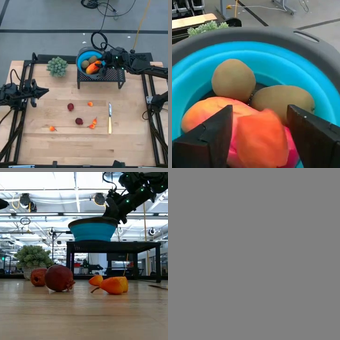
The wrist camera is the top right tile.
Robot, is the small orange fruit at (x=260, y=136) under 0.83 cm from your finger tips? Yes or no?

no

